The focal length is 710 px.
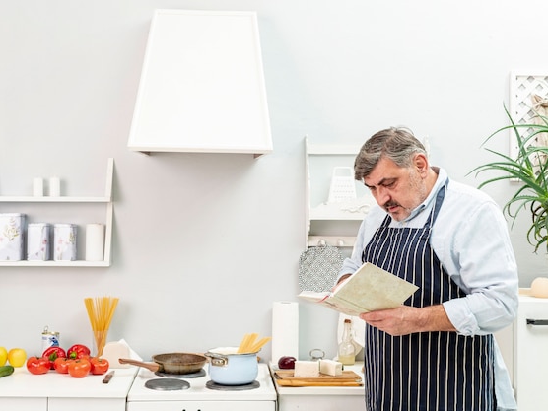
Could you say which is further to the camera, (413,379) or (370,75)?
(370,75)

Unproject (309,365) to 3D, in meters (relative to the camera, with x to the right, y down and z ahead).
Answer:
(0.14, 0.63, 2.83)

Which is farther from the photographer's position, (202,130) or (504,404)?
(202,130)

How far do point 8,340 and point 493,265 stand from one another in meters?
2.19

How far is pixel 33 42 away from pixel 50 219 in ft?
2.66

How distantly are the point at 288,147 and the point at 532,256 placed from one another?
1259 mm

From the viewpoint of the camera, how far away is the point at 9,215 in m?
3.09

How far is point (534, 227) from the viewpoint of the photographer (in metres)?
3.20

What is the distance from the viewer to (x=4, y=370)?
9.33 feet

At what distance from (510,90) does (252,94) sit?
1.27 meters

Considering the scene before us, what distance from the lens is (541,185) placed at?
10.1 feet

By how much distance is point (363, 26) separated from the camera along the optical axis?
334cm

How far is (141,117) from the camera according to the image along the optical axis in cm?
286

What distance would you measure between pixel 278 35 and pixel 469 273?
5.48 feet

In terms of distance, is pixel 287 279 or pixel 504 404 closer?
pixel 504 404

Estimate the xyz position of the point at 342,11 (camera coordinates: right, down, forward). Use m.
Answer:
(0.32, -0.91, 3.34)

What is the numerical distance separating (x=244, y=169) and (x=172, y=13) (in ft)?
2.49

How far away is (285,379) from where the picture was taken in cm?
279

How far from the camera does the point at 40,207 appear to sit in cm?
322

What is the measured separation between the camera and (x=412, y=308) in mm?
2100

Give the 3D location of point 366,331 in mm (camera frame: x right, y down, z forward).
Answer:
(318, 435, 2464)
